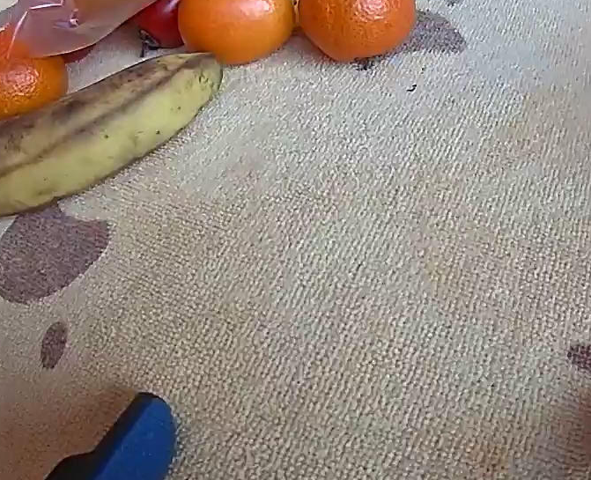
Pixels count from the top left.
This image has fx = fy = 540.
What's the depth to the spotted banana at column 71, row 136? Answer 'missing' if you can't see it.
5.8 inches

I want to know how far the spot at pixel column 33, row 219 is from the camera.
6.4 inches

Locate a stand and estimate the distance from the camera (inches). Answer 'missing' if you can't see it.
missing

The spot at pixel column 326, row 180 from the spot at pixel column 170, row 289, distance?
2.1 inches

